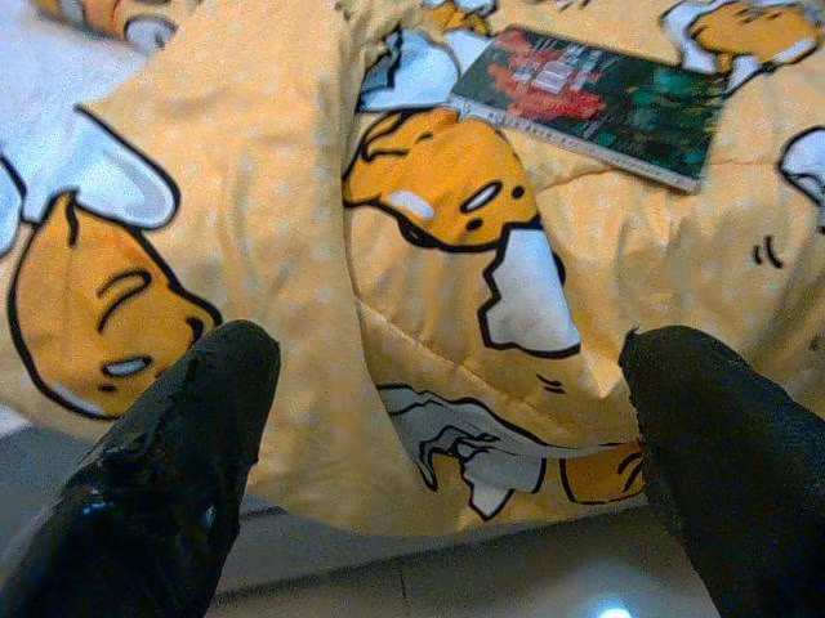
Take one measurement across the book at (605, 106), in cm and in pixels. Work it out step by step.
Real span ≈ 19.7 cm
Opposite edges: (468, 68), (711, 136)
Apparent span = √((711 − 468)² + (136 − 68)²) = 252 px
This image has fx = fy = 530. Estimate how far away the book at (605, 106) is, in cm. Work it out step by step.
Distance from the camera = focal length × real span / apparent span = 530 × 19.7 / 252 = 41.4 cm
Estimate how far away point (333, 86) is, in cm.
36.9
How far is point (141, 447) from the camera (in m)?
0.062
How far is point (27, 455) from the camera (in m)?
0.387
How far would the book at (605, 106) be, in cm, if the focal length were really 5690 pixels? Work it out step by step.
Distance from the camera = focal length × real span / apparent span = 5690 × 19.7 / 252 = 444.8 cm
